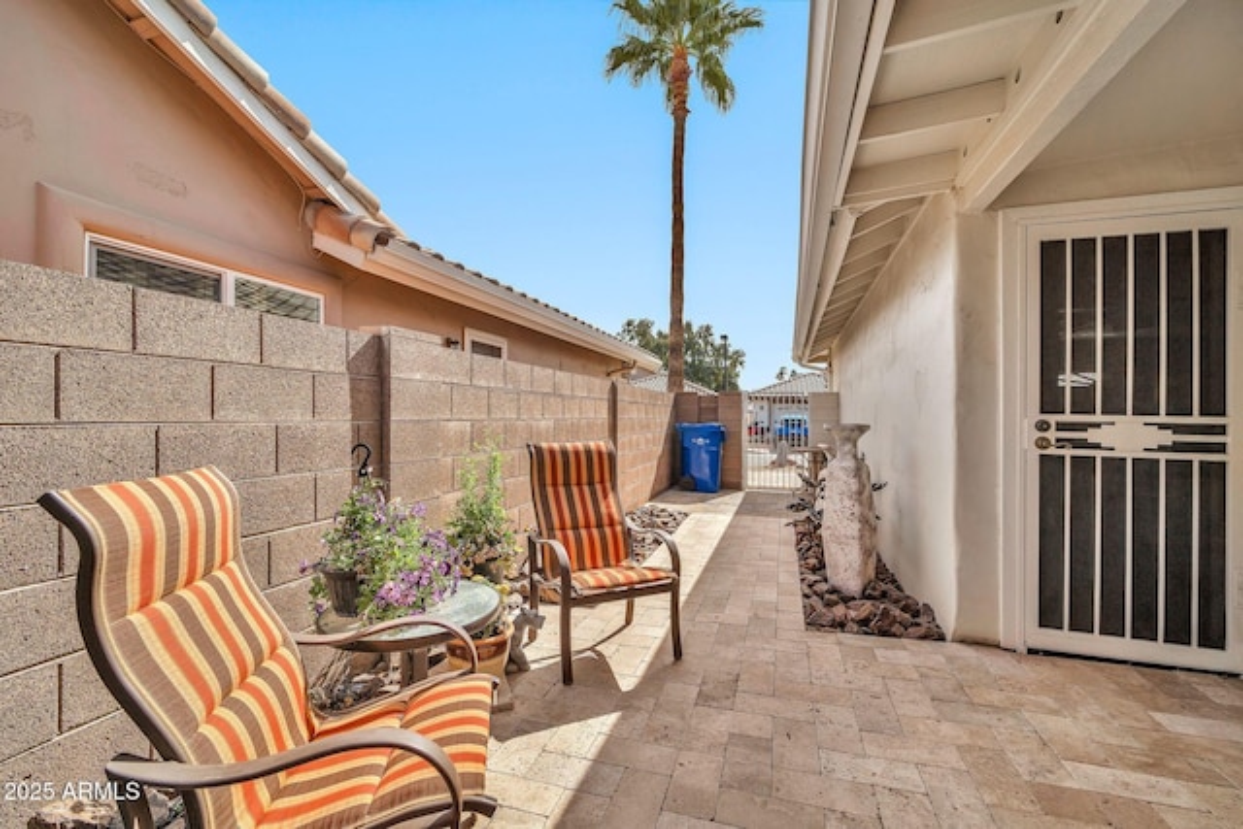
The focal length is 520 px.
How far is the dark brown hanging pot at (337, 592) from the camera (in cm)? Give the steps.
Edges: (340, 569), (340, 616)
Physical span ≈ 19.9 cm
Span in the image = 616 − 569 = 47 px
Distance = focal length × physical span ÷ span in the image = 520 × 19.9 ÷ 47 = 220.2 cm
